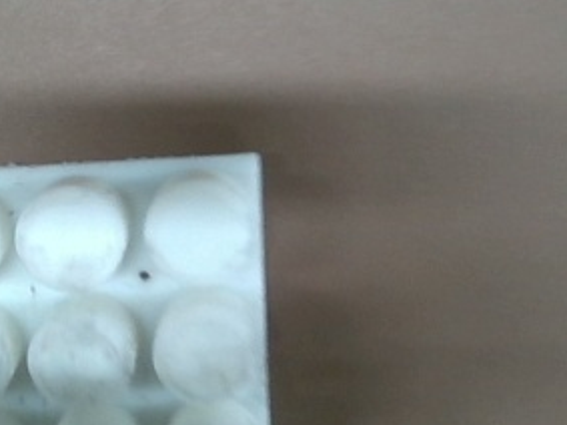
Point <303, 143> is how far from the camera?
20.2 centimetres
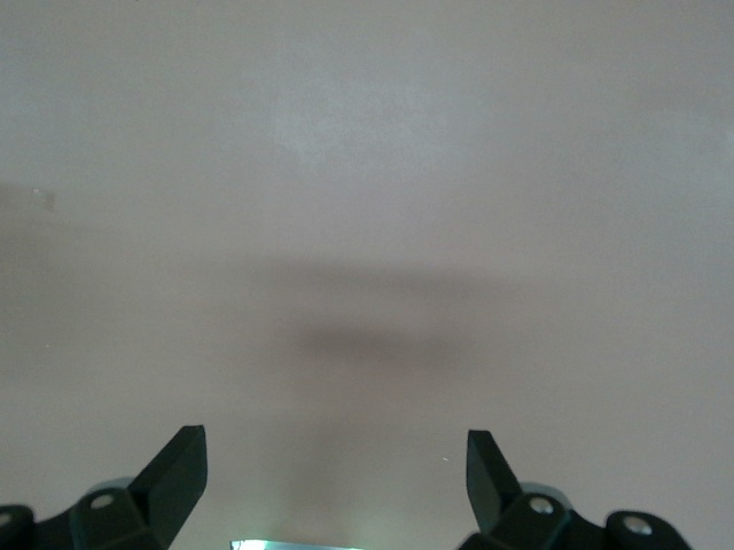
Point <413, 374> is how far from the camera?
59.4 centimetres
